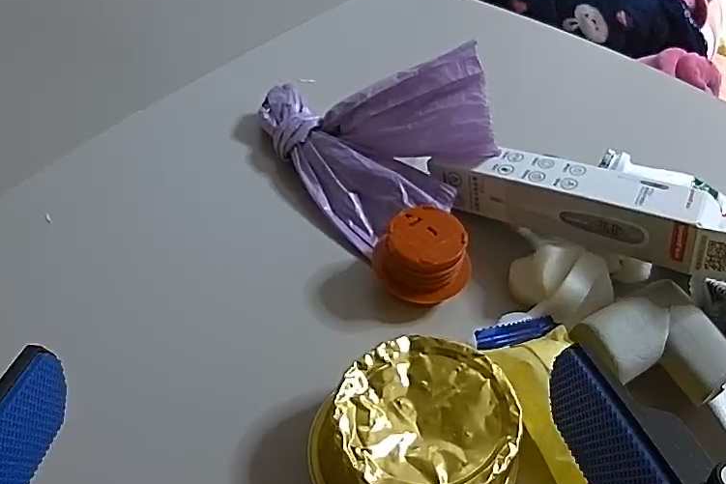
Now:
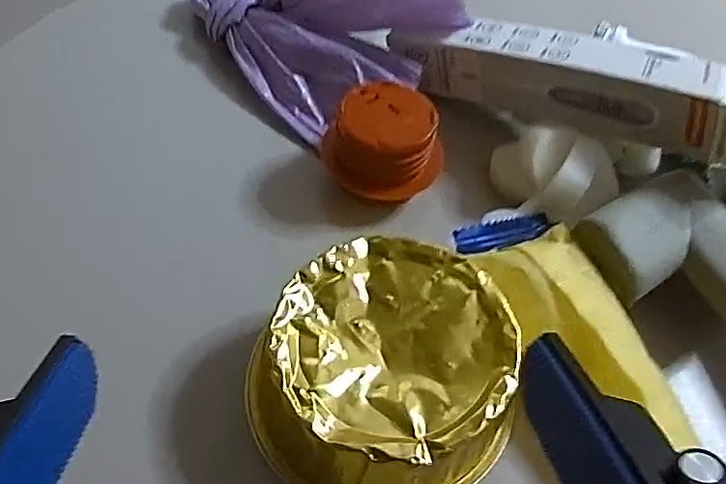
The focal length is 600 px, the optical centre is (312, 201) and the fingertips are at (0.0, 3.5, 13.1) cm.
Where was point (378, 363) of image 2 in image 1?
[414, 431]
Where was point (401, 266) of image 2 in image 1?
[434, 359]
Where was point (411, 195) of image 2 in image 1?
[444, 299]
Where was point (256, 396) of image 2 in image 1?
[318, 456]
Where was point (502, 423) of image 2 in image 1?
[506, 478]
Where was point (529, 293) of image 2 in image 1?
[532, 382]
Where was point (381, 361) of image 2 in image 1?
[416, 430]
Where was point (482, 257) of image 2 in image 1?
[497, 353]
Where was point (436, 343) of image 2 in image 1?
[458, 418]
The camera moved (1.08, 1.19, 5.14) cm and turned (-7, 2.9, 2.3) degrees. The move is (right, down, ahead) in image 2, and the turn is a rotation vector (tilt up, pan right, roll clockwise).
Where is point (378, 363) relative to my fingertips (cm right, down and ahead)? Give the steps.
Same point in image 1: (414, 431)
Lens distortion: too large to triangulate
Depth by eye ≈ 14.5 cm
Right of the camera ≈ 1.6 cm
Down from the camera ≈ 4.1 cm
Offset = (right, down, depth) - fingertips = (1.6, 4.1, 14.5) - (0.0, 3.5, 13.1) = (1.6, 0.6, 1.4) cm
Between the fingers? maybe
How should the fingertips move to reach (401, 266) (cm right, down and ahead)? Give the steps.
Same point in image 1: (434, 359)
Lens distortion: too large to triangulate
Depth by eye ≈ 15.9 cm
Right of the camera = (x - centre x) * depth / focal length = (401 - 312) * 15.9 / 600 = 2.4 cm
Down from the camera = (y - centre y) * depth / focal length = (266 - 201) * 15.9 / 600 = 1.7 cm
Offset = (right, down, depth) - fingertips = (2.4, 1.7, 15.9) - (0.0, 3.5, 13.1) = (2.4, -1.8, 2.8) cm
Between the fingers? no
